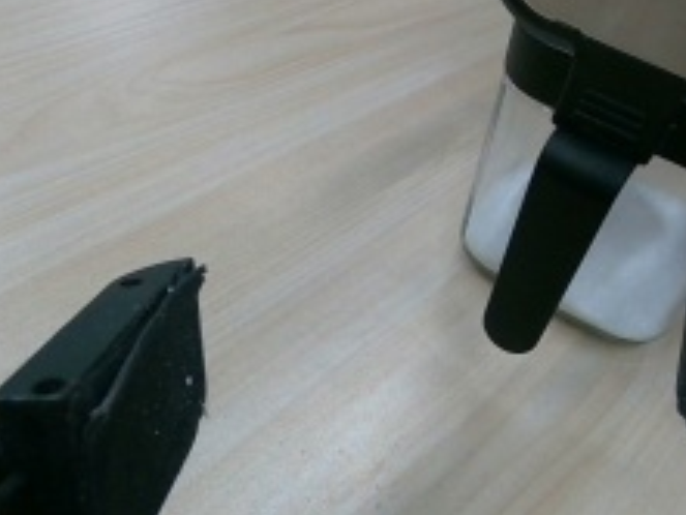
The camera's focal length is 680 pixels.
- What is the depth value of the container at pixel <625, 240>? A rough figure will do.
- Approx. 18 cm.
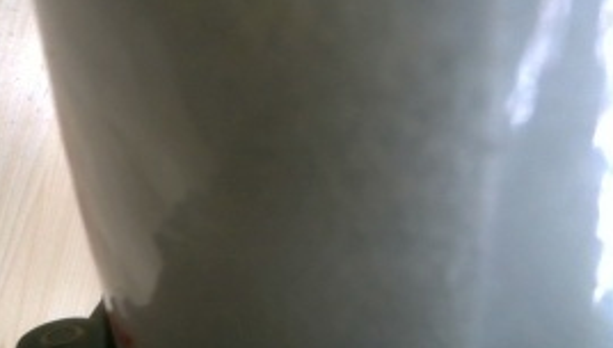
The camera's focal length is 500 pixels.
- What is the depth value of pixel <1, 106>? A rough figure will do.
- Approx. 22 cm.
